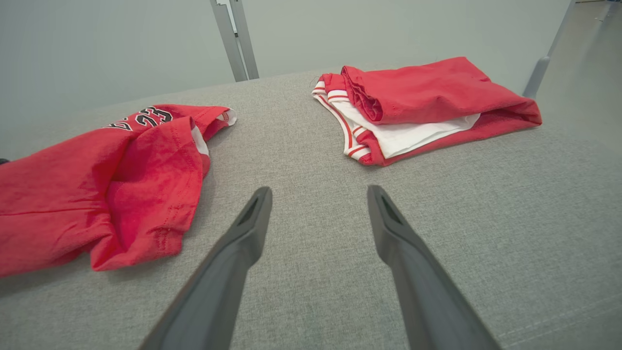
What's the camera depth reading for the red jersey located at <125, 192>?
8.0 in.
